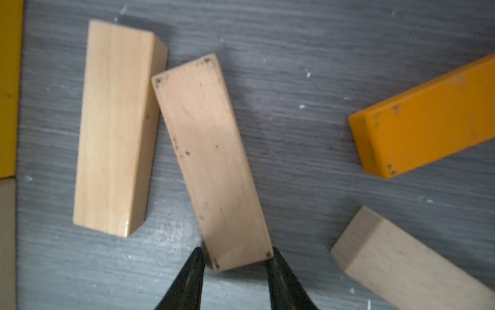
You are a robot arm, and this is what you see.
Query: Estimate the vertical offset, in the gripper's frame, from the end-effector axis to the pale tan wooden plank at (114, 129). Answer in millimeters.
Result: Move the gripper 64 mm up.
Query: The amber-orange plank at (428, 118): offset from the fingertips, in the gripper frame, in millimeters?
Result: Move 74 mm right, 70 mm up and 5 mm forward.
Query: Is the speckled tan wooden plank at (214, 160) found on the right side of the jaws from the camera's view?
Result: no
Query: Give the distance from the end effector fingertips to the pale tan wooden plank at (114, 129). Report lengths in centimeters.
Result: That's about 8.6 cm.
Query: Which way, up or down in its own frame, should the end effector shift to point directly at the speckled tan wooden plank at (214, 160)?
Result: Move the gripper up.
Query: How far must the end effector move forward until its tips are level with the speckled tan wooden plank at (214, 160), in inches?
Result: 0.2 in forward.
